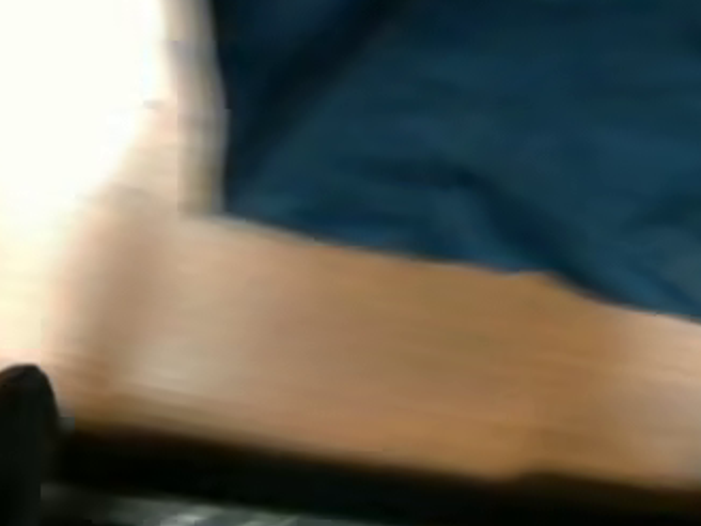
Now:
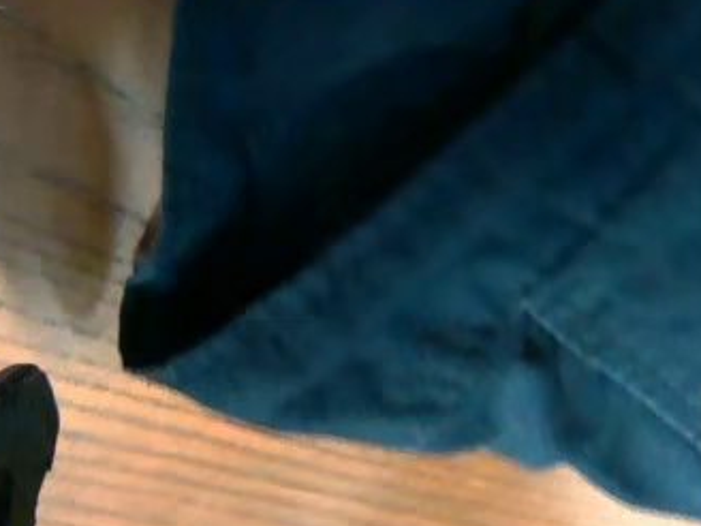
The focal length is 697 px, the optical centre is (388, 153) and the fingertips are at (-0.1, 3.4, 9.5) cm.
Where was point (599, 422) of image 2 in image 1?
[545, 231]
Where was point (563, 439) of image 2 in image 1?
[519, 246]
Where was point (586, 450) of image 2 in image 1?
[542, 255]
